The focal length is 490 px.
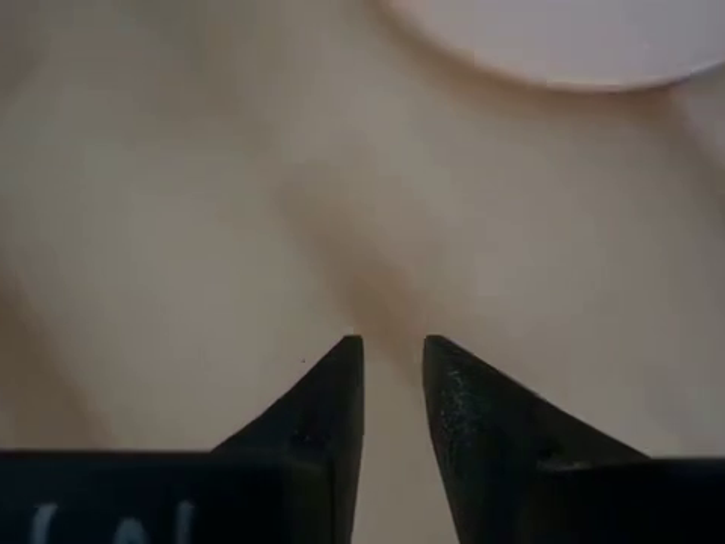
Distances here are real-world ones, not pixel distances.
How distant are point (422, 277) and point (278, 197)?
6.2 cm

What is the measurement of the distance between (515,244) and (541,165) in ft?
0.10

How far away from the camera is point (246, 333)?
184 mm

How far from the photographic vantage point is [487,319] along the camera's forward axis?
179 millimetres

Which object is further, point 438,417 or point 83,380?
point 83,380

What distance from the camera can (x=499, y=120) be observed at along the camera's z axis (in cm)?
18.3

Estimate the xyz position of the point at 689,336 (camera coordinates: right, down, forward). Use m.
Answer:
(0.116, 0.023, 0.173)

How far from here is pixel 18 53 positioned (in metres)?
0.20

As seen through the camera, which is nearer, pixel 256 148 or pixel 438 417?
pixel 438 417

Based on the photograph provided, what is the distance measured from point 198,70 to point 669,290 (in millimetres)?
196

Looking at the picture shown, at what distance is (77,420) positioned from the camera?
0.19 m

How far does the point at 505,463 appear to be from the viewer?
0.209 ft

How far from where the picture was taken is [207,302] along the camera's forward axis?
0.610 feet

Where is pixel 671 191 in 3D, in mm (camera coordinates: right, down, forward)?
(112, -29, 177)

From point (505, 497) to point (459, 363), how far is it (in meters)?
0.03

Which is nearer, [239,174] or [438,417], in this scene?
[438,417]

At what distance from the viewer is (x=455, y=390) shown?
82mm
